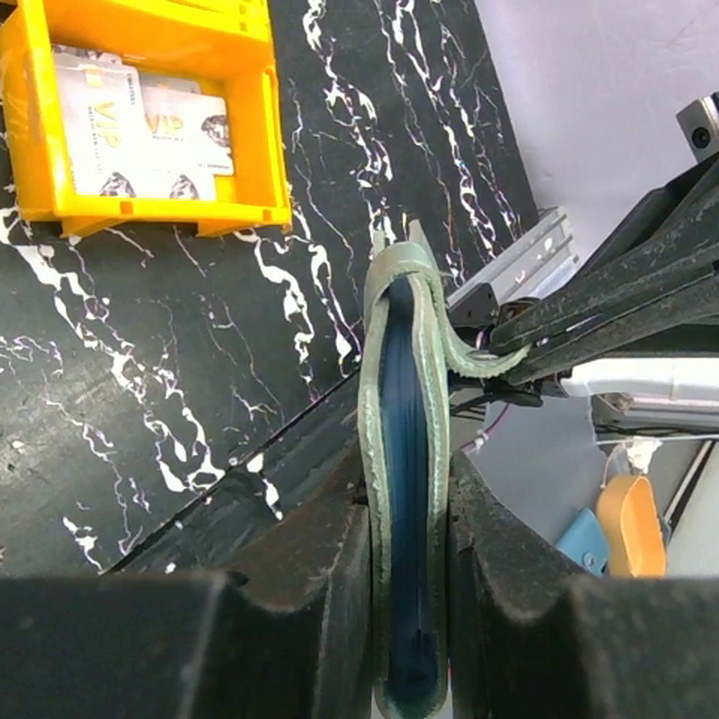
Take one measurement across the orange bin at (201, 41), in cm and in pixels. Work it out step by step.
Real span ≈ 16.4 cm
Edges: (7, 118), (280, 115)
Span in pixels = √((280 − 7)² + (118 − 115)²) = 273 px
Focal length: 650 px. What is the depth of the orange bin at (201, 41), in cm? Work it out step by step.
Distance = focal length × real span / span in pixels = 650 × 16.4 / 273 = 39.0 cm
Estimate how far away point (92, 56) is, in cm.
37.1
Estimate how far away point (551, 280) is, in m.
0.799
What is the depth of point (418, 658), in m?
0.094
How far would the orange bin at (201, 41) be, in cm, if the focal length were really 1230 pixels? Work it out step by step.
Distance = focal length × real span / span in pixels = 1230 × 16.4 / 273 = 73.9 cm
